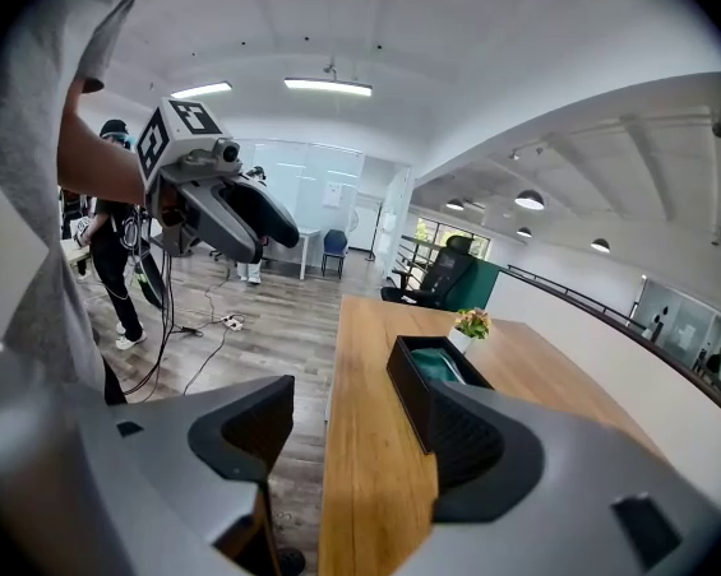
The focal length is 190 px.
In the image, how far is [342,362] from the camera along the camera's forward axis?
0.415 metres

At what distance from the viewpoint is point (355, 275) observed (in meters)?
3.939

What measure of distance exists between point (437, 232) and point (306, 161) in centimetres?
448.7

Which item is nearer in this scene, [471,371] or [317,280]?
[471,371]

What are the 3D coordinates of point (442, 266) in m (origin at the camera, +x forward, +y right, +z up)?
(1.863, 0.834, 0.215)

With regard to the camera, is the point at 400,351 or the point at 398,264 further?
the point at 398,264

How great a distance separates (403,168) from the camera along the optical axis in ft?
12.244

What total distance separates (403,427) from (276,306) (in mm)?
2075

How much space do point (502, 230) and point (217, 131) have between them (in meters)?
7.829

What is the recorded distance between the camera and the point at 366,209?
5259mm

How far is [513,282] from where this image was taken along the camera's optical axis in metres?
1.026

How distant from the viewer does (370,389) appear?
14.13 inches

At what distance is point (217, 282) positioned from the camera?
2.273m

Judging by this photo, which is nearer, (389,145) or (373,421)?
(373,421)

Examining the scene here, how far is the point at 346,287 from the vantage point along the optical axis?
10.448 ft

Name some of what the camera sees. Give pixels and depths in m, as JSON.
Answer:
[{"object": "box", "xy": [412, 374], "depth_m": 0.315}]

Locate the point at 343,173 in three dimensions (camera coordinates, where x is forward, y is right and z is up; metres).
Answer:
(3.431, -0.333, 2.240)

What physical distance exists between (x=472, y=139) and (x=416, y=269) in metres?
2.236
